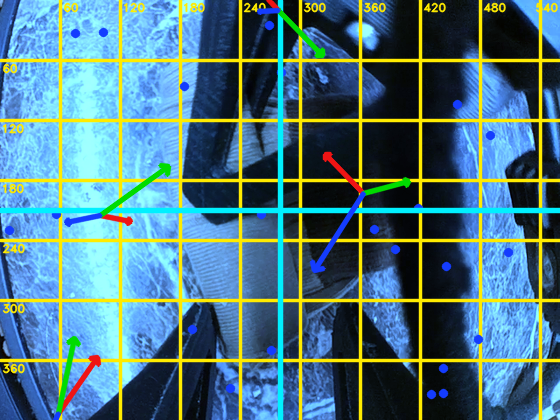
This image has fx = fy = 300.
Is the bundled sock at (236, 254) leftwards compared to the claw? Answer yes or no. yes
